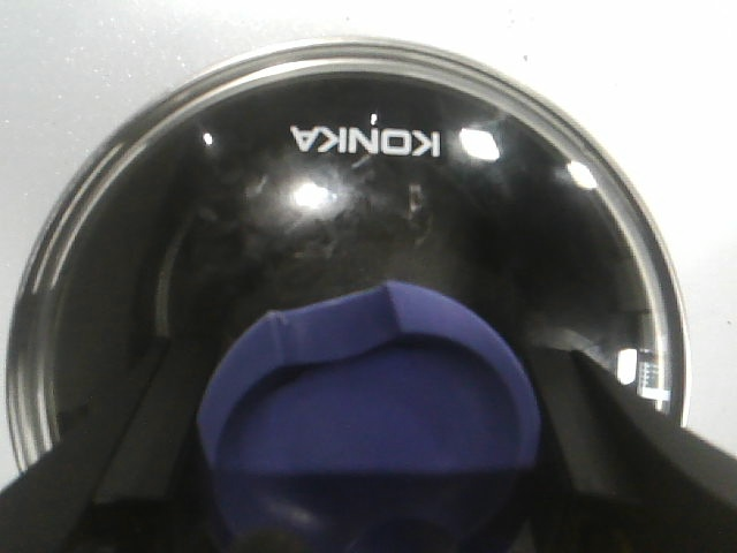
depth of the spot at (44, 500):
6.7 centimetres.
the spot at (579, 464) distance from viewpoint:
7.8 centimetres.
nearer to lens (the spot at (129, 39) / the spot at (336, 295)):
The spot at (336, 295).
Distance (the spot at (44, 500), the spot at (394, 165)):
11.2 centimetres.
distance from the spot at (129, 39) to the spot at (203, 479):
19.3 centimetres.
